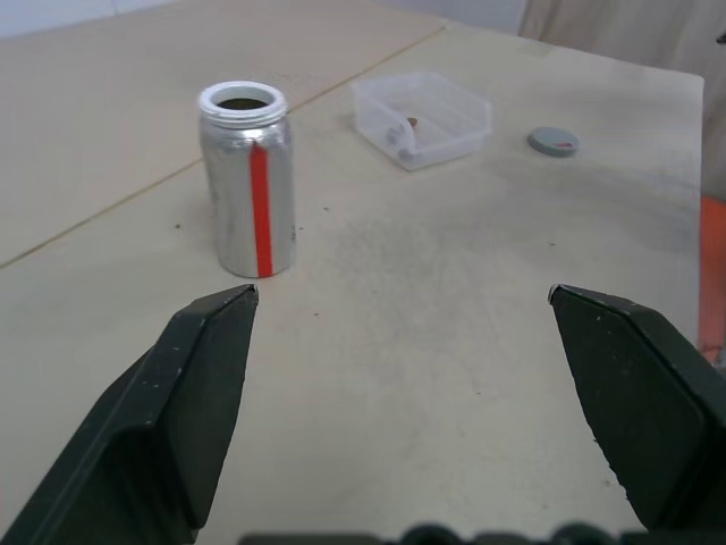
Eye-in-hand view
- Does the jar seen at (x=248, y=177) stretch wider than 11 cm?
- no
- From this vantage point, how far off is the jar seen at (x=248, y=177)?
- 0.243 m
